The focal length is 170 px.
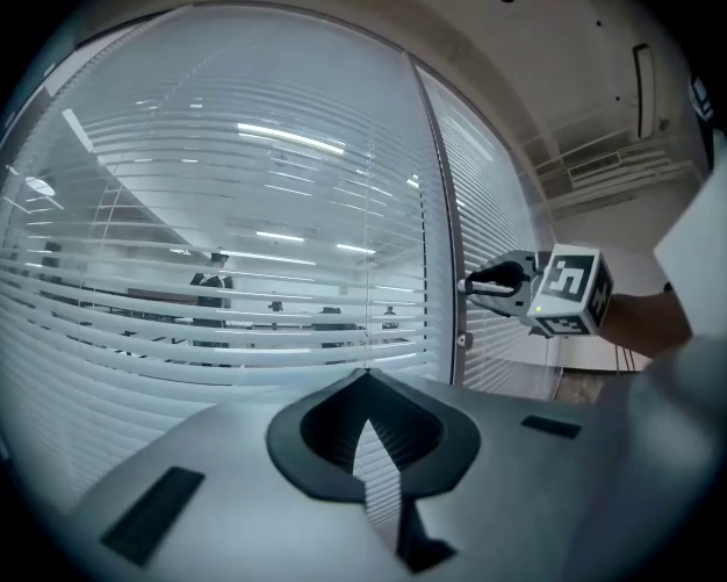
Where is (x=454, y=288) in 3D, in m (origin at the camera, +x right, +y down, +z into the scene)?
(0.160, -0.004, 0.287)

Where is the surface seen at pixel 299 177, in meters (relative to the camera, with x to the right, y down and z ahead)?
(-0.081, -0.142, 0.188)

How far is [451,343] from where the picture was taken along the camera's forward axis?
10.99 inches

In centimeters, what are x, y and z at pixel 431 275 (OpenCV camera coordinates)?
(11.0, -2.4, 27.2)

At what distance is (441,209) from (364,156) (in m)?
0.170

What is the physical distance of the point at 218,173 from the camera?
0.467ft

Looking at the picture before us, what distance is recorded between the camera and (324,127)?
0.667 feet

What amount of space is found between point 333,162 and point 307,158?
0.038m

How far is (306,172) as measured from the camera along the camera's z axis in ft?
0.631

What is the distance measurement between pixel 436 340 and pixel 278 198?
30.1 cm

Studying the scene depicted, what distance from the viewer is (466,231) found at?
325 mm

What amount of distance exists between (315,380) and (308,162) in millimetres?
271

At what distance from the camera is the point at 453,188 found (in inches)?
12.32

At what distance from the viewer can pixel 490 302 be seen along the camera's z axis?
8.63 inches

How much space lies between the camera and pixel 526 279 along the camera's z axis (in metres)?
0.190

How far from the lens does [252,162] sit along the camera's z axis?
0.525ft

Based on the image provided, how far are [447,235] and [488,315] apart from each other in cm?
20.8

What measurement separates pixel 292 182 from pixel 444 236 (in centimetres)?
25.8
